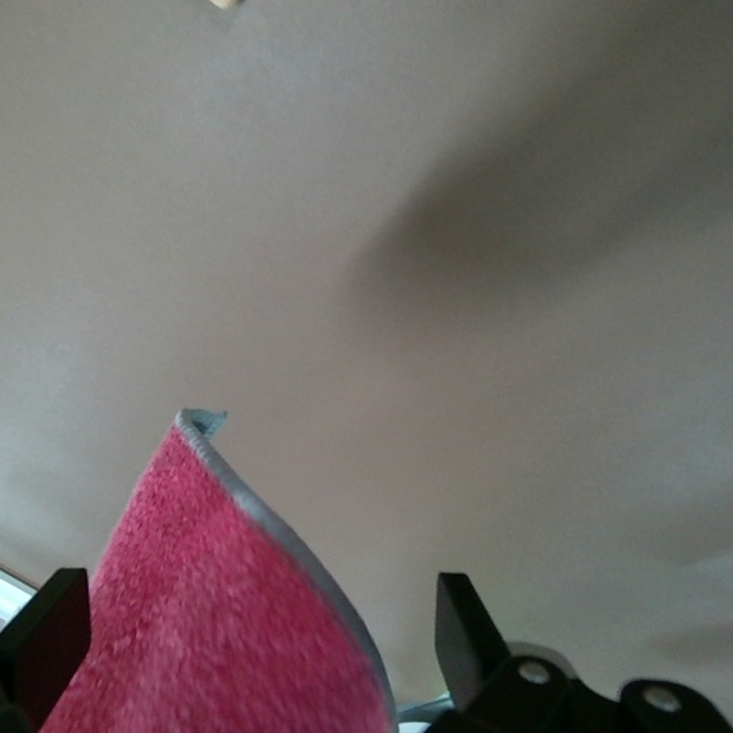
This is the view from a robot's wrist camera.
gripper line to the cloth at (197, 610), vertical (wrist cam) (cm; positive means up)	-0.9
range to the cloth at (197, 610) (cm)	16.8
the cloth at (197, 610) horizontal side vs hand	left
